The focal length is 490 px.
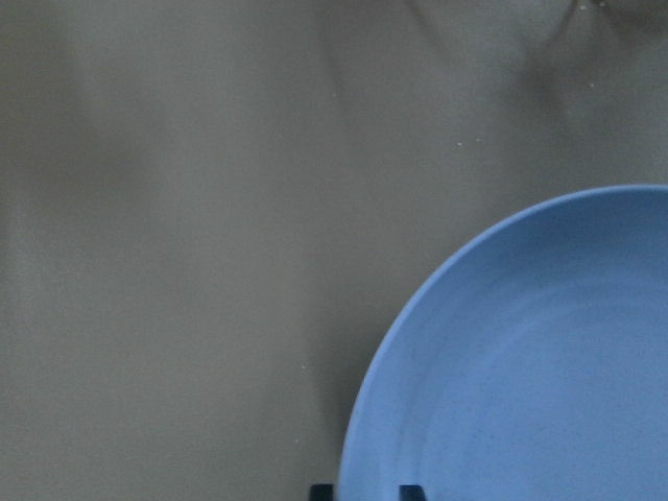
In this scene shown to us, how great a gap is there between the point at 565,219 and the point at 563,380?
0.059m

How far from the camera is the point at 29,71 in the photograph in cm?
20.3

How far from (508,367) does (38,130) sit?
0.679ft

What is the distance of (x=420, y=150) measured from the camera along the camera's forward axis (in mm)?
201

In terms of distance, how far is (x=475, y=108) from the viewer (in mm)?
207

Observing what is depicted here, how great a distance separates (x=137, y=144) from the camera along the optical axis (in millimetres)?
197

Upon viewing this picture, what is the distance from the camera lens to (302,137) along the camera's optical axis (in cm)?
20.1

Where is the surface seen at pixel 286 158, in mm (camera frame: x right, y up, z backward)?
(-20, 39, -198)

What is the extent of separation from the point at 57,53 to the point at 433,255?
17.9cm

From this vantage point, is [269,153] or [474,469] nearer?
[474,469]

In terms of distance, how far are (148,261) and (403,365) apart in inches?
4.05

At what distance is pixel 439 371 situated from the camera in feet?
0.560

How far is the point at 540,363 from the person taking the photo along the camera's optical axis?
0.180 m

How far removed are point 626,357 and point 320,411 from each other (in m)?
0.116

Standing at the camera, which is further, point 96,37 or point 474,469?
point 96,37

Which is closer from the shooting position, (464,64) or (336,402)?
(336,402)

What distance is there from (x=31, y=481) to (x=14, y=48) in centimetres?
17.4

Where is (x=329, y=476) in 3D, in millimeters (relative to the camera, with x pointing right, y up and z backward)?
(-2, -78, -170)

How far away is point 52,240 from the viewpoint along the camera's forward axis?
186mm

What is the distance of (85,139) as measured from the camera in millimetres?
197

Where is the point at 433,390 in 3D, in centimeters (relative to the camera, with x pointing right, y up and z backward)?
(3.5, -4.8, -17.0)
